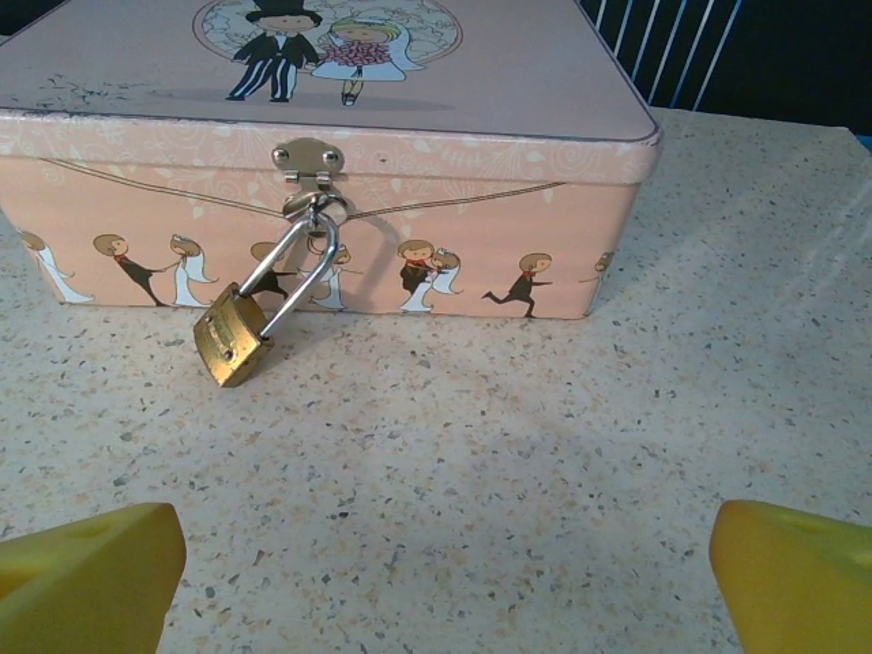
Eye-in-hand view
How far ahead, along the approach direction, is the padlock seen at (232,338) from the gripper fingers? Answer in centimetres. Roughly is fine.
10 cm

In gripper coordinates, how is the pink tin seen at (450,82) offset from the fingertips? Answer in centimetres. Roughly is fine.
0 cm right, 7 cm up, 15 cm forward

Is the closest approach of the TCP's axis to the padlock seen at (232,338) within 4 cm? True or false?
false

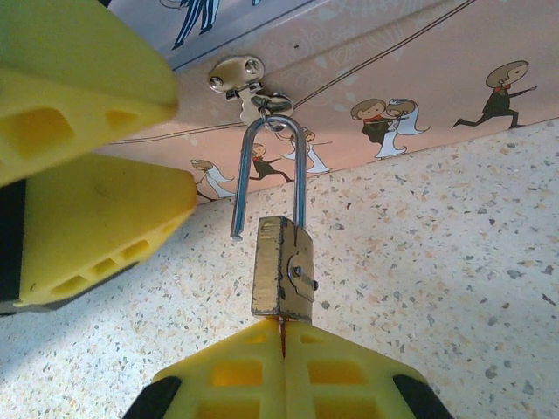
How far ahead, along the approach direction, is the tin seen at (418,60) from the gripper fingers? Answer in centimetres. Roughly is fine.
6 cm

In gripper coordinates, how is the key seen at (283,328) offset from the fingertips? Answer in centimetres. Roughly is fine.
0 cm left, 1 cm up, 0 cm back

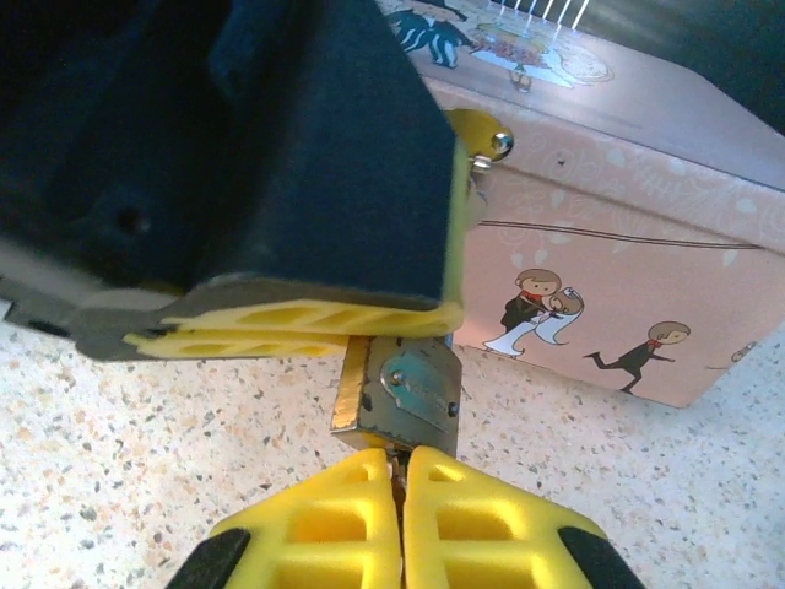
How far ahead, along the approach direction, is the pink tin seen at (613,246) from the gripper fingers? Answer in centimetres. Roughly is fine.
7 cm

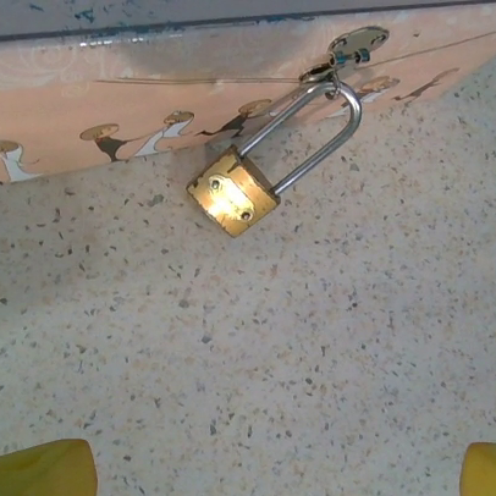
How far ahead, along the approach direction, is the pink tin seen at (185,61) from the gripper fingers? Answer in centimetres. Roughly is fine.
8 cm

